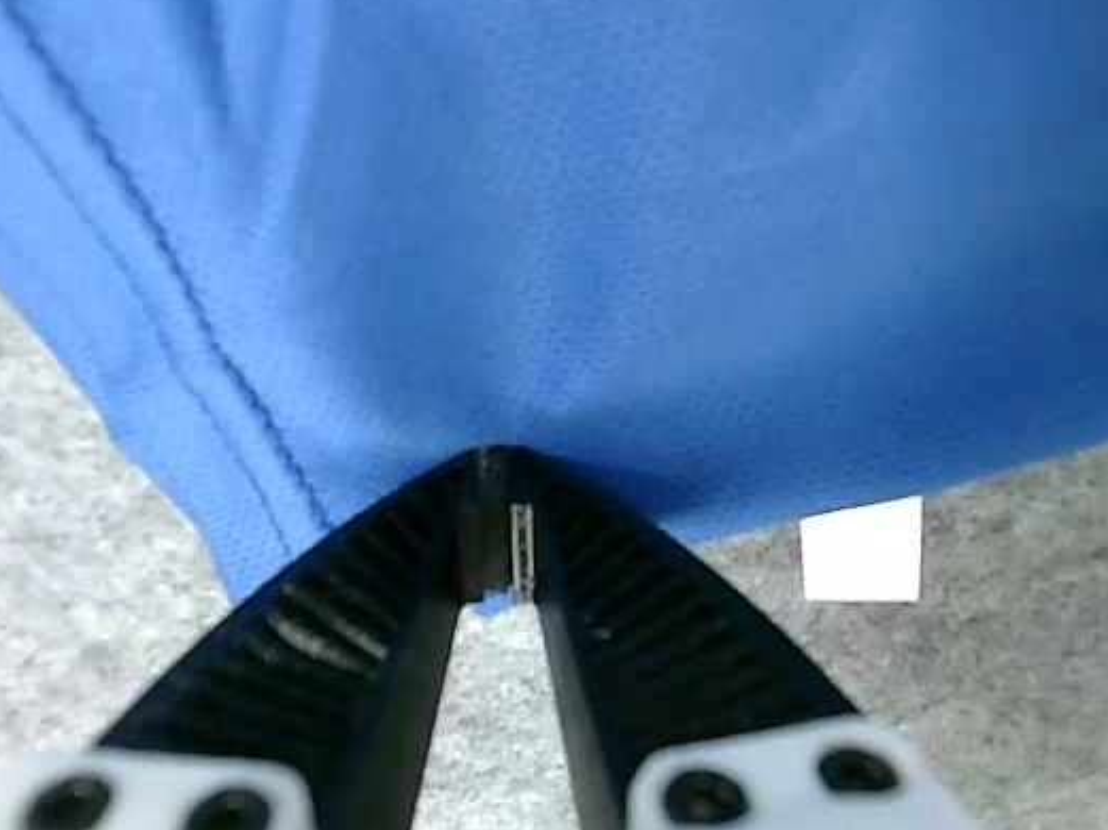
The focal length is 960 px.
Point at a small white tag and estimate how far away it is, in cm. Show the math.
Location: (862, 550)
Opposite edges: (802, 549), (919, 549)
Span in pixels = 919 - 802 = 117 px
True span ≈ 1.6 cm
Distance from the camera = focal length * true span / span in pixels = 960 * 1.6 / 117 = 13.1 cm
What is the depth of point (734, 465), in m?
0.121
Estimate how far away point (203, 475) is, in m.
0.122
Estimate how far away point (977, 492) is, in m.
0.125
